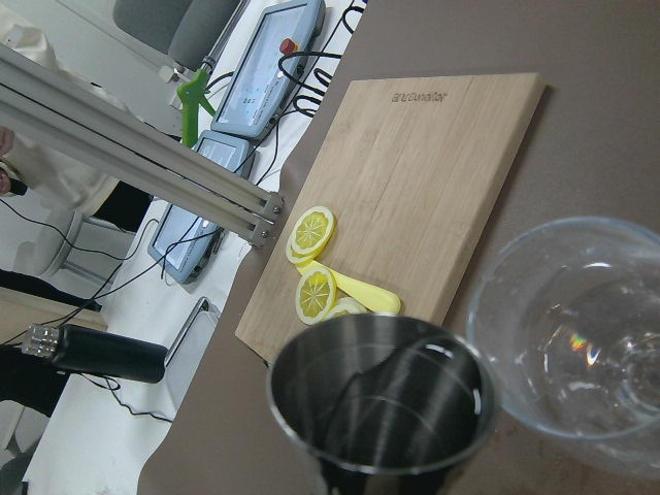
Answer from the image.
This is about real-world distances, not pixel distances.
**Question:** Point <90, 342> and point <201, 387>: distance?
**Answer:** roughly 312 mm

**Question:** How far away does point <460, 457> sit from the point where this was shot?
**Answer:** roughly 155 mm

**Question:** Is point <436, 266> nearer the camera than point <90, 342> is? Return a boolean.
**Answer:** true

**Question:** Any idea how far point <508, 154> is from point <443, 31>?
**Answer:** roughly 198 mm

**Question:** Which sits closer to the camera, point <201, 387> or point <579, 173>, in this frame?
**Answer:** point <579, 173>

**Question:** Give the depth of point <443, 31> relative to the camera.
**Answer:** roughly 508 mm

**Question:** Camera-to-point <508, 154> range?
**Answer:** roughly 386 mm

**Question:** Can you estimate how far point <579, 173> is from point <436, 266>?
**Answer:** roughly 124 mm

